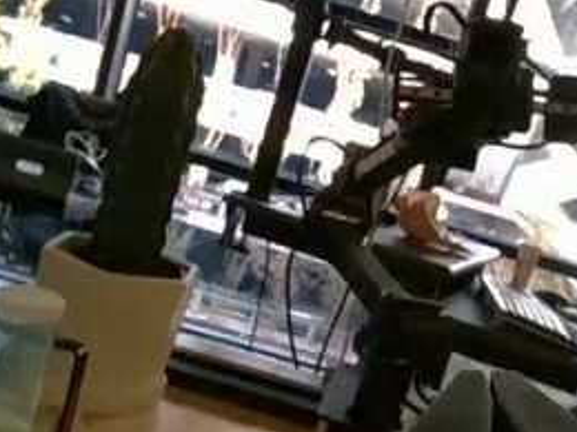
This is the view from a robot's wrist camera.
**Question:** Could you check if pixel x=3, y=368 is closer to the camera than 0.7 meters?
**Answer:** Yes

**Question:** Roughly how far is pixel x=3, y=368 from pixel x=558, y=184 in the actual scene?
**Answer:** ~3.28 meters

**Question:** how about pixel x=558, y=184, is it farther than 4.4 meters from the camera
**Answer:** No

**Question:** Which is further into the scene, pixel x=564, y=211 or pixel x=169, y=404?
**Answer:** Pixel x=564, y=211

**Question:** Please tell me the depth of pixel x=260, y=18 as seen from the camera.
**Answer:** ~3.43 meters

**Question:** How far away from the viewer does pixel x=571, y=220 sit?
**Answer:** ~3.28 meters

**Question:** Pixel x=74, y=32: more than 5.8 meters from the lens or not?
**Answer:** No

